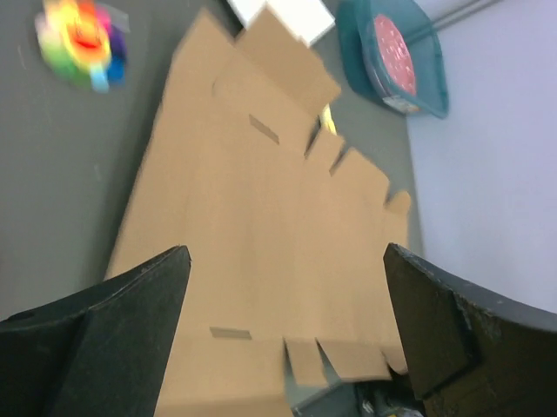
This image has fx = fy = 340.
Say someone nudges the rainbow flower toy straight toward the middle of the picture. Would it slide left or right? Right.
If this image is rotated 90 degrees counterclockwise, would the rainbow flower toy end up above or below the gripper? Below.
